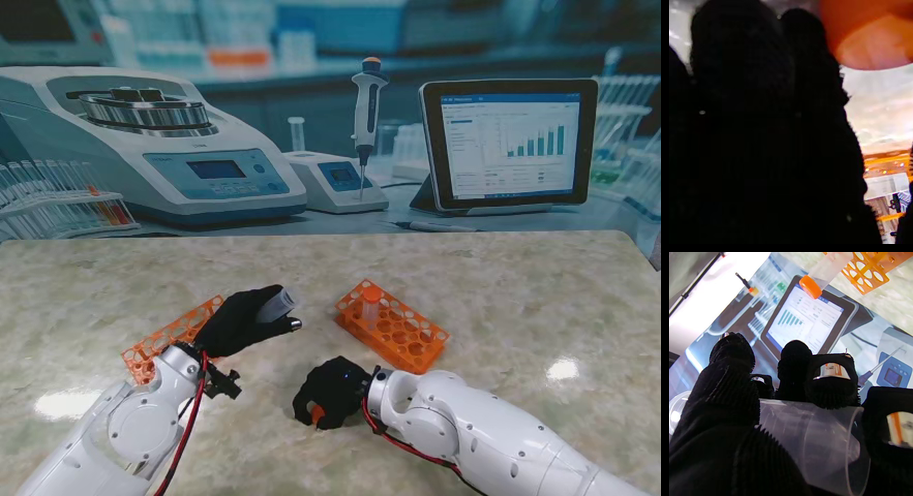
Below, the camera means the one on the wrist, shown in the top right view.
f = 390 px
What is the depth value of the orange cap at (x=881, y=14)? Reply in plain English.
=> The depth is 3.5 in.
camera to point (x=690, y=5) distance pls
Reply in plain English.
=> Its depth is about 3.4 in.
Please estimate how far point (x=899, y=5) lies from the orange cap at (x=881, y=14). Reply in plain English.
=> Best guess: 0.2 in.
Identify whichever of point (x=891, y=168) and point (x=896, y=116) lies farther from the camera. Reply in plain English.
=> Point (x=891, y=168).
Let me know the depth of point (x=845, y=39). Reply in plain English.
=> Somewhere near 3.8 in.
